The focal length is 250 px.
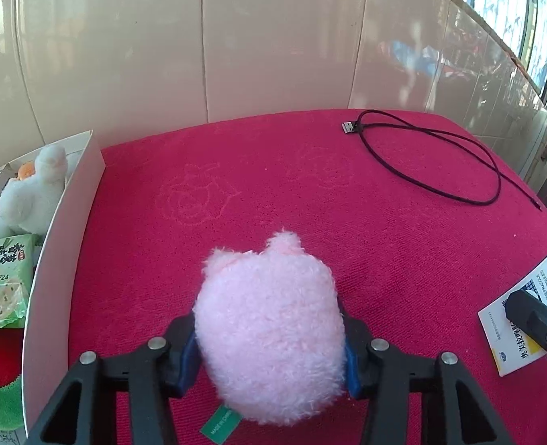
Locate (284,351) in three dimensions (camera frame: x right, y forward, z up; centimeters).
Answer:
(0.4, 7.3, -4.2)

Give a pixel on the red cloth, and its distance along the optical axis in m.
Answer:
[272, 185], 0.188 m

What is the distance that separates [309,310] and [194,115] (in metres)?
0.244

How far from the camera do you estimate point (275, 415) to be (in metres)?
0.066

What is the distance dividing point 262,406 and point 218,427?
0.100 ft

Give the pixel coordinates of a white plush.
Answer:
(31, 197)

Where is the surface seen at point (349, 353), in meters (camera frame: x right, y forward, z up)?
(0.027, 0.076, -0.046)

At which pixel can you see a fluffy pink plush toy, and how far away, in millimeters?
[268,333], 76 millimeters

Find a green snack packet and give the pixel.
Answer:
(3, 281)

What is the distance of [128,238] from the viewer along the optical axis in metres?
0.146

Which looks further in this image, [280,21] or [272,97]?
[272,97]

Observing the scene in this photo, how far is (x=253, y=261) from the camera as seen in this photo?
96 millimetres

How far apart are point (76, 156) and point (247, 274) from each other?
0.207 metres

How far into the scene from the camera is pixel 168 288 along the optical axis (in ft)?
0.413

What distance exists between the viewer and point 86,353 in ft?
0.197

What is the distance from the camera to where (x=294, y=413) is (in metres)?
0.065

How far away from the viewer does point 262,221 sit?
163 mm

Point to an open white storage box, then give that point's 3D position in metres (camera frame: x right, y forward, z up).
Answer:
[67, 241], at (-0.130, 0.116, -0.010)

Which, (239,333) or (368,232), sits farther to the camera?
(368,232)

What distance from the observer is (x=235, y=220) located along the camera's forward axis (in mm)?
162

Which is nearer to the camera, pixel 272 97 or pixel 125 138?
pixel 125 138

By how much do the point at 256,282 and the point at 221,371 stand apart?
0.035 m
